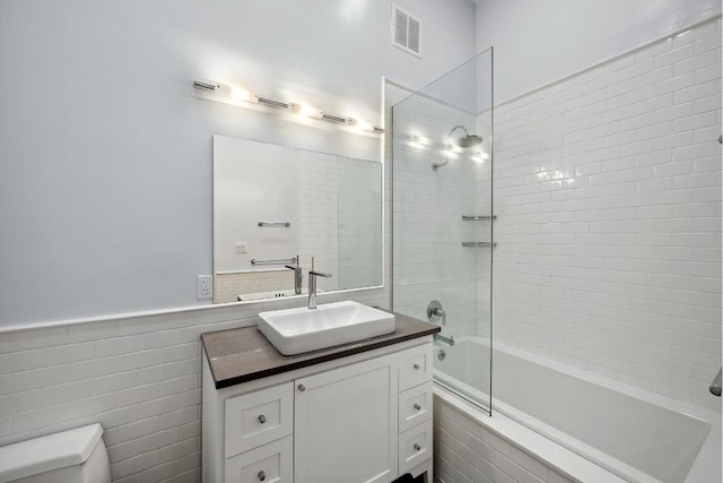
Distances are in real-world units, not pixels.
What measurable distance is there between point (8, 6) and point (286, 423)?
6.24 ft

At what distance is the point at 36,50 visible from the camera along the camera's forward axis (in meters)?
1.21

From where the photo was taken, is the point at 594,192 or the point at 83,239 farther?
the point at 594,192

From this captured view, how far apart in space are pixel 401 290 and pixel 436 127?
3.71ft

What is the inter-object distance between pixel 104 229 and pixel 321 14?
5.52 feet

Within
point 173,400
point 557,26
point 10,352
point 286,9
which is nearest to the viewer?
point 10,352

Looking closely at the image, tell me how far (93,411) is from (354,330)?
115 cm

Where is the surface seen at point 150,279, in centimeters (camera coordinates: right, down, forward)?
(-97, 18, 142)

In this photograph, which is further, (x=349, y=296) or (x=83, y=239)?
(x=349, y=296)

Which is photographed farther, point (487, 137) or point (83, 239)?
point (487, 137)

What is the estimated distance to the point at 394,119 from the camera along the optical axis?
2215mm

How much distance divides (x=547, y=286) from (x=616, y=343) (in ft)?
1.61

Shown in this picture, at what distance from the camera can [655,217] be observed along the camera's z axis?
1714 mm

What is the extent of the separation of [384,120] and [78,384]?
2160 mm

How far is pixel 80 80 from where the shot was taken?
128 cm

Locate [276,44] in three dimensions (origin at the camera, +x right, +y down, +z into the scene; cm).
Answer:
(-48, -110, 173)

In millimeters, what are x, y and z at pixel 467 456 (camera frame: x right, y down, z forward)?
(543, 1104, 1586)

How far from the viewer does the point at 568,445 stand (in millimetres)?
1333

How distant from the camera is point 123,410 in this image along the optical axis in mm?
1353

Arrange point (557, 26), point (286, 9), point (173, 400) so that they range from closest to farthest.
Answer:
point (173, 400) < point (286, 9) < point (557, 26)

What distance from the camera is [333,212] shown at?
197cm

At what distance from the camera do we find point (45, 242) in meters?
1.23

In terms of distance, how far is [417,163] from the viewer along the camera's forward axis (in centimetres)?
214
